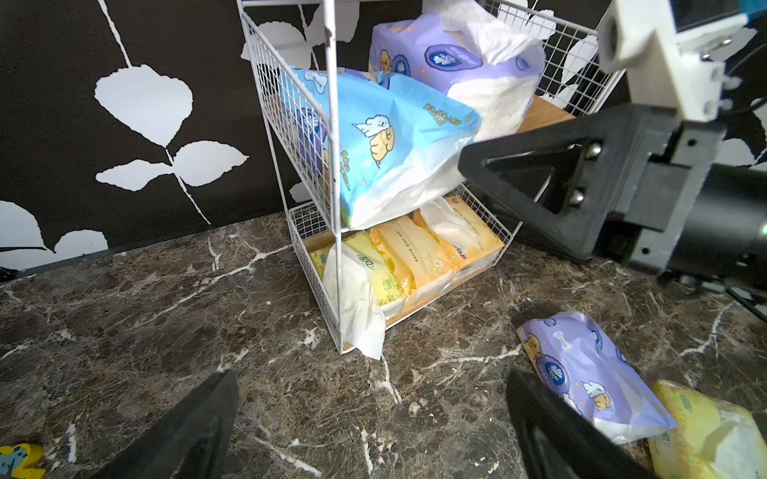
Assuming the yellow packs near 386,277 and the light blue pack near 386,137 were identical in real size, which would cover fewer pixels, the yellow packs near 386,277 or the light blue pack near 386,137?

The yellow packs.

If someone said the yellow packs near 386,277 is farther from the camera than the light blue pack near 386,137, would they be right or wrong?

Right.

